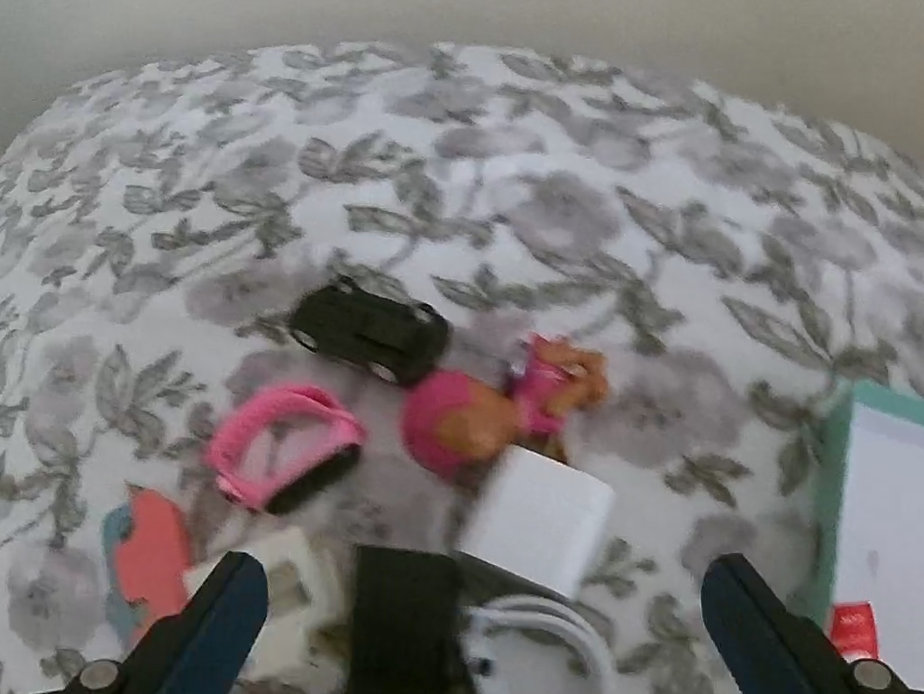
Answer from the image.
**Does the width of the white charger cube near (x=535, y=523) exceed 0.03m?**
Yes.

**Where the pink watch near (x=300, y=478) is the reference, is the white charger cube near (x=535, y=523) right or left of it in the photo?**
Right.

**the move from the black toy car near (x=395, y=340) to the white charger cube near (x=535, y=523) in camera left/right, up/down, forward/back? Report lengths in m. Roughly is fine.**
Right: 0.05m, down: 0.07m, back: 0.04m.

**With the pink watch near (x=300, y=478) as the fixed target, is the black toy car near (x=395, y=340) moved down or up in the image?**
Down.

